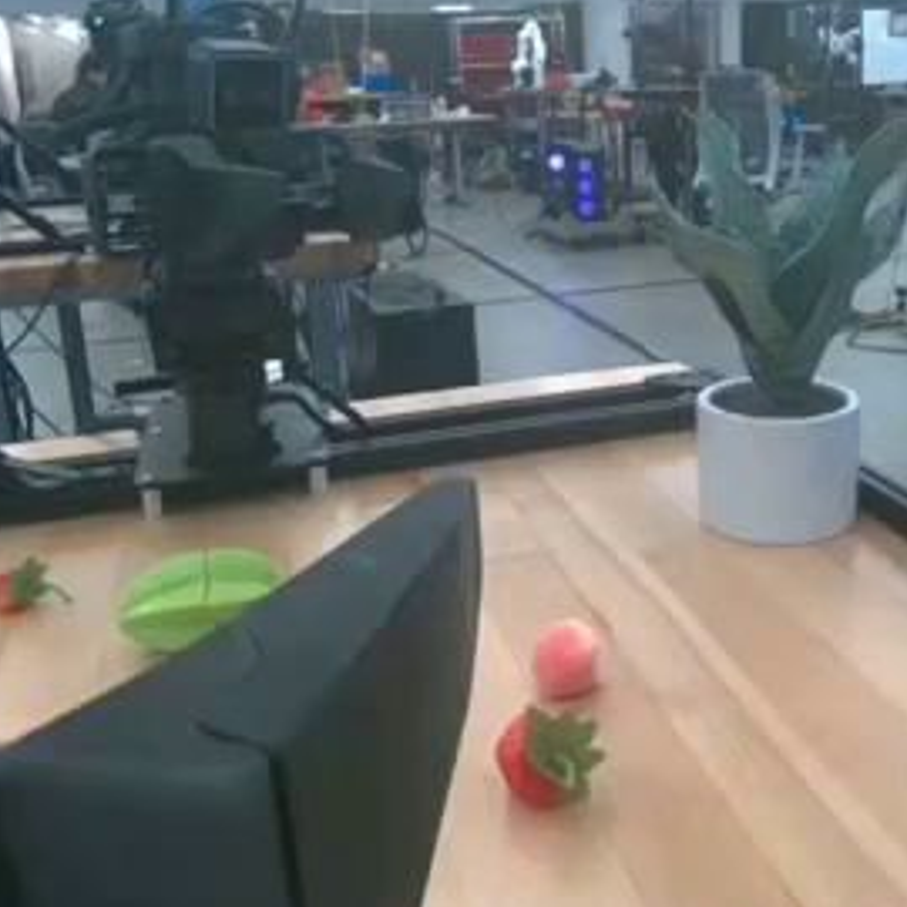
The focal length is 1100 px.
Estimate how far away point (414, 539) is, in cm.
9.3
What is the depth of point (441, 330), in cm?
286.1
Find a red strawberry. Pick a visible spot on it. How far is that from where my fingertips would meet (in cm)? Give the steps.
Where the fingertips would meet: pixel (695, 554), depth ≈ 10.9 cm
Red strawberry: pixel (549, 757), depth ≈ 39.9 cm
Ahead = object depth - fingertip depth = 39.9 - 10.9 = 29.0 cm
Right of the fingertips ≈ -2.5 cm
Down from the fingertips ≈ 12.4 cm
Straight-line distance = √(ahead² + right² + down²) = √(29.0² + (-2.5)² + 12.4²) = 31.6 cm
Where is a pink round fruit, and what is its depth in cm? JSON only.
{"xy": [566, 656], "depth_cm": 47.6}
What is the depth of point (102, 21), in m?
0.630
